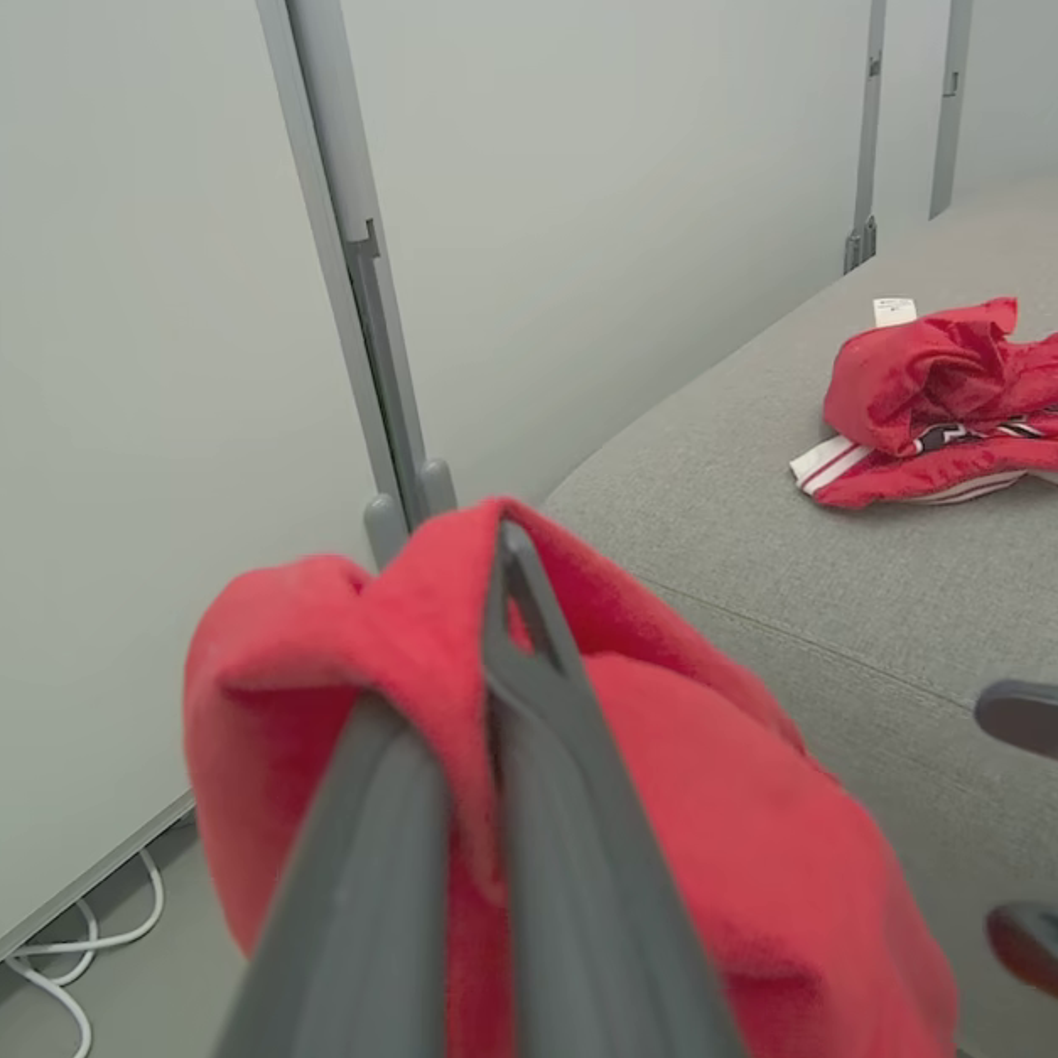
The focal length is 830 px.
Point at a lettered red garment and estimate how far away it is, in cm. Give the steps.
Position in the image: (962, 409)
Edges: (957, 308), (996, 488)
Size in the image = sqrt((996 - 957)**2 + (488 - 308)**2) = 184 px
True size ~ 10.3 cm
Depth = focal length * true size / size in the image = 830 * 10.3 / 184 = 46.5 cm
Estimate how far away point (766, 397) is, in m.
0.63
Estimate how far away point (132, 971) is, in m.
0.69
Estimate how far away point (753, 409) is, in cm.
61.2
